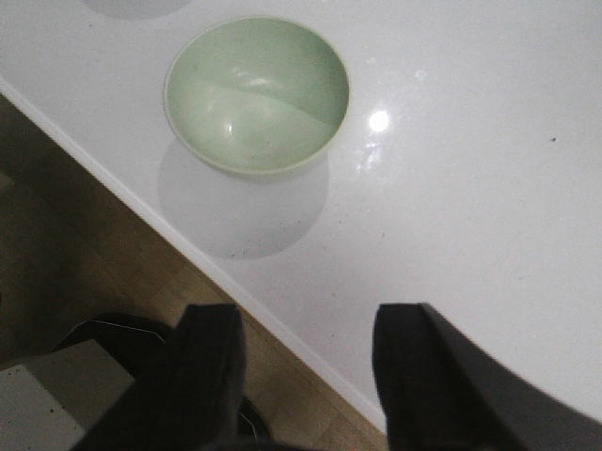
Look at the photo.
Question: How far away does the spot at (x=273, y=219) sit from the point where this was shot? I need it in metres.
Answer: 0.357

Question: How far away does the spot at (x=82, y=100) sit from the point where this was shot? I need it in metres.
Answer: 0.392

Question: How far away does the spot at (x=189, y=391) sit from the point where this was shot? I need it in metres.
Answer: 0.082

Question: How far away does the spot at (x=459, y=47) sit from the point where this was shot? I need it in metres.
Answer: 0.417

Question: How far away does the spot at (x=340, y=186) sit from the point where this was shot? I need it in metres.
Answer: 0.367

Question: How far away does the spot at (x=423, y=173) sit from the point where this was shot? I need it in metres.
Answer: 0.373

